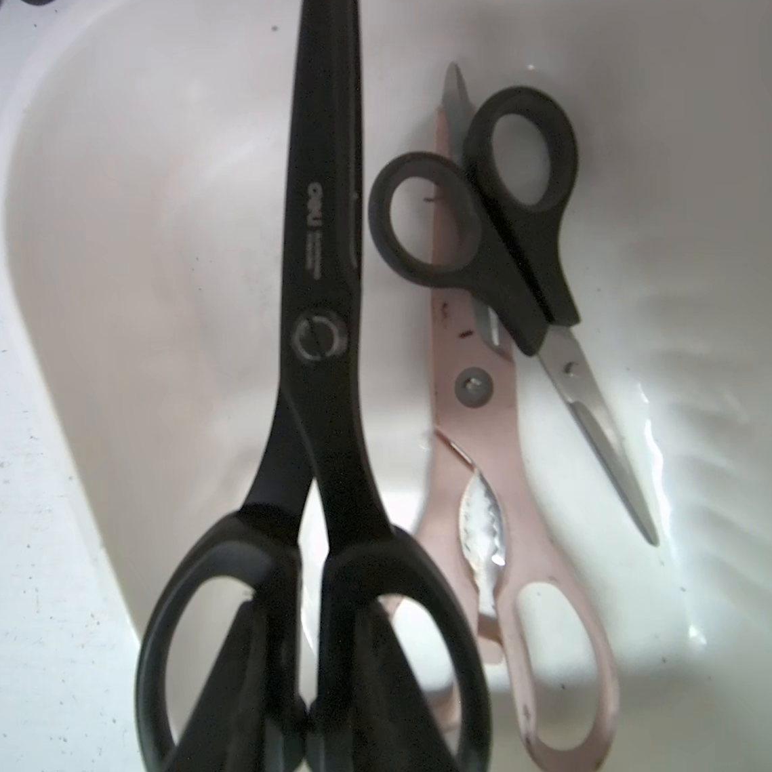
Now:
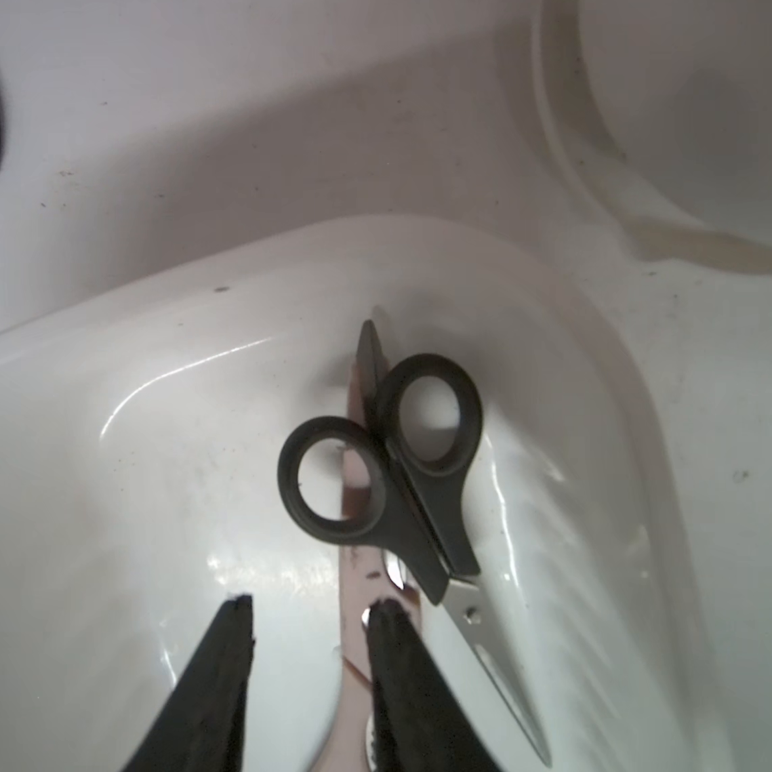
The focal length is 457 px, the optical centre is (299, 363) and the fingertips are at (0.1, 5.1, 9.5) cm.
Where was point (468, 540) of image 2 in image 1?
[567, 286]
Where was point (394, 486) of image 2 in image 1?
[488, 223]
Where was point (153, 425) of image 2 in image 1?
[229, 218]
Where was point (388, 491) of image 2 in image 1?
[482, 227]
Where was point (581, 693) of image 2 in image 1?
[701, 451]
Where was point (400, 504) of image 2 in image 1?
[495, 241]
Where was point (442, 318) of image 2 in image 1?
[532, 48]
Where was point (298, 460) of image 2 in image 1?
[389, 195]
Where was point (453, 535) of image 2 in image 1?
[551, 278]
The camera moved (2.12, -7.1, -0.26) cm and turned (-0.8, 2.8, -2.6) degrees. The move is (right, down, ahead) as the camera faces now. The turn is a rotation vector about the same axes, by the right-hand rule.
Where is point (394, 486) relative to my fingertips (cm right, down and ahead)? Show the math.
In image 1: (488, 223)
Lens distortion: small
Without the rotation = (488, 223) rotated by (0.8, -2.8, 2.6) degrees = (469, 227)
Parallax in y = 227 - 486 = -259 px
Pixels from centre = 227 - 363 = -136 px
Depth = (focal length * move down - pixels from centre * move ahead) / parallax = (457 * (-7.1) - (-136) * (-0.26)) / (-259) = (-3244.7 - 35.36) / (-259) = -3280.06 / (-259) = 12.7 cm
Right of the camera ~ 2.6 cm
Down from the camera ~ 3.2 cm
From the fingertips = (right, down, depth) - fingertips = (2.6, 3.2, 12.7) - (0.1, 5.1, 9.5) = (2.5, -1.9, 3.2) cm
Would the fingertips close on that exact spot? no
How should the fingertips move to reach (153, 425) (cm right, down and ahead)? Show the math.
In image 1: (229, 218)
Lens distortion: small
Without the rotation = (229, 218) rotated by (0.8, -2.8, 2.6) degrees = (212, 206)
Parallax in y = 206 - 425 = -219 px
Pixels from centre = 206 - 363 = -157 px
Depth = (focal length * move down - pixels from centre * move ahead) / parallax = (457 * (-7.1) - (-157) * (-0.26)) / (-219) = (-3244.7 - 40.82) / (-219) = -3285.52 / (-219) = 15.0 cm
Right of the camera = (x - centre x) * depth / focal length = (153 - 299) * 15.0 / 457 = -4.8 cm
Down from the camera = (y - centre y) * depth / focal length = (425 - 363) * 15.0 / 457 = 2.0 cm
From the fingertips = (right, down, depth) - fingertips = (-4.8, 2.0, 15.0) - (0.1, 5.1, 9.5) = (-4.9, -3.1, 5.5) cm
Would the fingertips close on that exact spot? no
